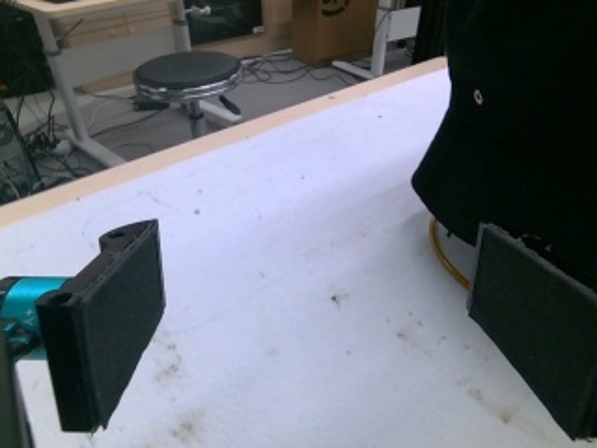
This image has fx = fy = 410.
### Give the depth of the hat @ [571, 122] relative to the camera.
About 0.219 meters

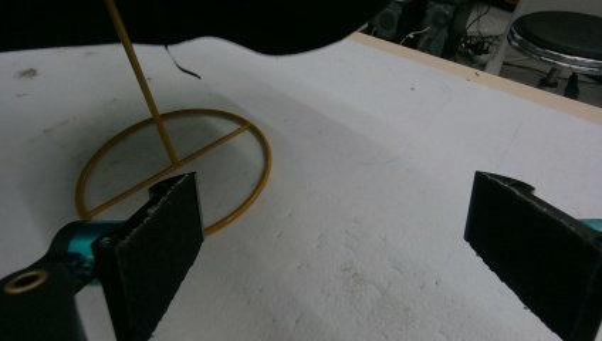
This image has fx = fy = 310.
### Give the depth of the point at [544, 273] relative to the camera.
About 0.069 meters

